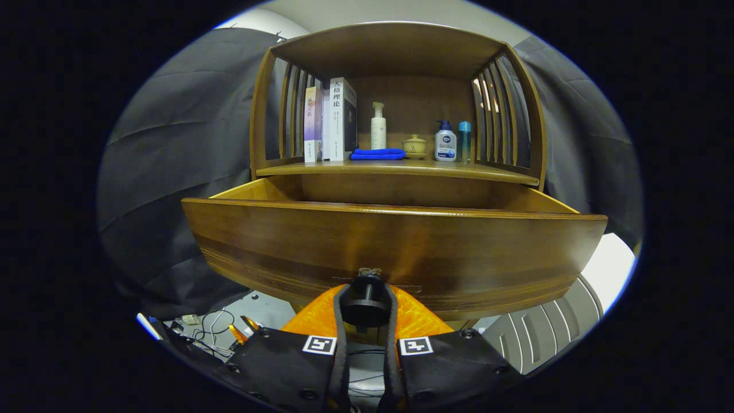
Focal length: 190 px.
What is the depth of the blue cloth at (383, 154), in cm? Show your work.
Real size: about 13.2 cm
Opposite edges: (352, 154), (405, 154)
Size in pixels = 405 - 352 = 53 px
Distance = focal length * real size / size in pixels = 190 * 13.2 / 53 = 47.3 cm
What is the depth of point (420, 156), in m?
0.492
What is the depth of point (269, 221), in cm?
14.8
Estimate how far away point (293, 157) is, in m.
0.448
